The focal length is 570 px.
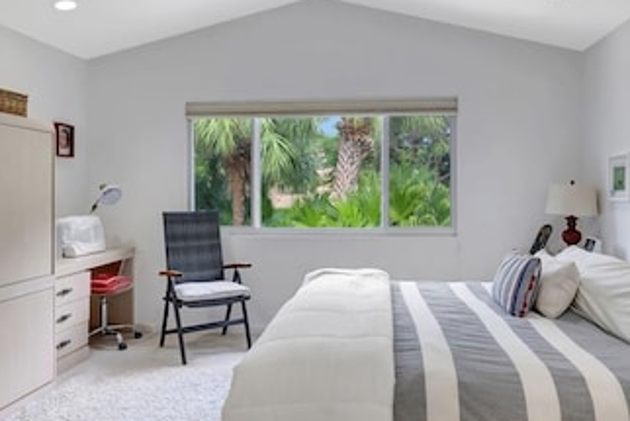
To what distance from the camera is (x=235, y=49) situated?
15.5 ft

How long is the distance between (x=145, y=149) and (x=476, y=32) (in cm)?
285

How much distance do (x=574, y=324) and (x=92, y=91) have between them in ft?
13.6

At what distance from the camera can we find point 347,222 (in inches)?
186

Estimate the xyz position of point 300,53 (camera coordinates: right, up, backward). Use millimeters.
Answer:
(-103, 1268, -4639)

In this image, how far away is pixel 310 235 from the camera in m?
4.67

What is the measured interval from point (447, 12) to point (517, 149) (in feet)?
3.91

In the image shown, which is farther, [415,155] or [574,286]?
[415,155]

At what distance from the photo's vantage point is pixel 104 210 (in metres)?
4.88

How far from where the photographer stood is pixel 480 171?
4.47 metres

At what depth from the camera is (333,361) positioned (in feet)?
5.69

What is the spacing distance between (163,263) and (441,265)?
228cm

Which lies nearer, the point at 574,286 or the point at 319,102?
the point at 574,286

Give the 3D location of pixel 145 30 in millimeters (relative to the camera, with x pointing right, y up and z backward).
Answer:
(-1290, 1393, -4519)

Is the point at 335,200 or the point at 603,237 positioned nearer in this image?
the point at 603,237

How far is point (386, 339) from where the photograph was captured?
6.23 ft

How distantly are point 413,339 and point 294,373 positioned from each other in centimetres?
50

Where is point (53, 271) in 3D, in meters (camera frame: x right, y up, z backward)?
(-1.55, -0.36, -3.56)

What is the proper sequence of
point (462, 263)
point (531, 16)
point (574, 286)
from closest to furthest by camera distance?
point (574, 286) → point (531, 16) → point (462, 263)

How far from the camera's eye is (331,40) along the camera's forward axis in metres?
4.60

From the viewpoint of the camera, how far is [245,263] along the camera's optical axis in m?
4.77

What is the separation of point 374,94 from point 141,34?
1887mm

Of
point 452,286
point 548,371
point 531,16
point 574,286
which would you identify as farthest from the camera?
point 531,16
